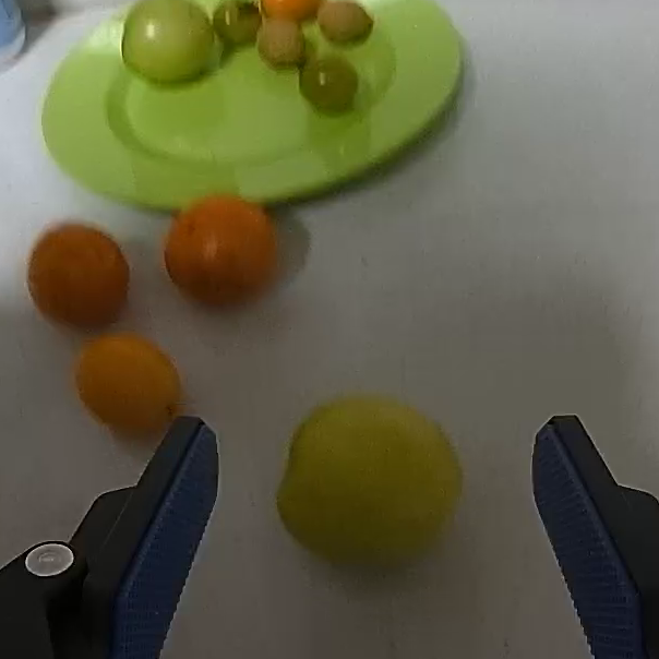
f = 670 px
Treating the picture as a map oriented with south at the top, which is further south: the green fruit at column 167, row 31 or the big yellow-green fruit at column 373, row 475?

The green fruit.

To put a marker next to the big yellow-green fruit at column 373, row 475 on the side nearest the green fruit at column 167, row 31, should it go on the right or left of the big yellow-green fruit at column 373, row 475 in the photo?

Left.

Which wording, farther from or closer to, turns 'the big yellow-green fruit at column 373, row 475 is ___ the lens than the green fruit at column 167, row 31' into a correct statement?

Closer to.

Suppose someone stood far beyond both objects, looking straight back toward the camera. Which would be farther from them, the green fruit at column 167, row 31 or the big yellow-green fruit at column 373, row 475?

The big yellow-green fruit.

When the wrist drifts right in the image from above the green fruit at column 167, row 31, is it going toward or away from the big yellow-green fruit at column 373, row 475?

Toward.

